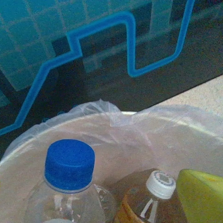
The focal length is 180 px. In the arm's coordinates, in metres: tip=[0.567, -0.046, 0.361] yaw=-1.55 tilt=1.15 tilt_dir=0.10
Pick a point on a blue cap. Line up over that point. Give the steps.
Blue cap: pixel (69, 165)
Where the gripper would land: (96, 194)
Offset right in the picture ≈ -0.012 m
Offset up in the picture ≈ 0.010 m
Picture right, in the arm's axes = (cos(yaw), sin(yaw)) = (cos(-1.55), sin(-1.55)) = (0.021, -1.000)
Picture up, in the arm's axes = (-sin(yaw), cos(yaw)) = (1.000, 0.021)
Move = offset right · picture right + offset up · picture up = -0.012 · (0.021, -1.000) + 0.010 · (1.000, 0.021) = (0.010, 0.012) m
New position = tip + move = (0.567, -0.046) + (0.010, 0.012) = (0.577, -0.034) m
Length of the move = √(0.010² + 0.012²) = 0.016 m
Lined up already (within 0.02 m)? 0.016 < 0.02, so yes
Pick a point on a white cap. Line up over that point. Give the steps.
White cap: pixel (160, 183)
Where the gripper would land: (96, 194)
Offset right in the picture ≈ 0.063 m
Offset up in the picture ≈ 0.035 m
Picture right, in the arm's axes = (cos(yaw), sin(yaw)) = (cos(-1.55), sin(-1.55)) = (0.021, -1.000)
Picture up, in the arm's axes = (-sin(yaw), cos(yaw)) = (1.000, 0.021)
Move = offset right · picture right + offset up · picture up = 0.063 · (0.021, -1.000) + 0.035 · (1.000, 0.021) = (0.036, -0.062) m
New position = tip + move = (0.567, -0.046) + (0.036, -0.062) = (0.603, -0.108) m
Length of the move = √(0.036² + (-0.062)²) = 0.072 m
Lined up already (within 0.02 m)? 0.072 ≥ 0.02, so no
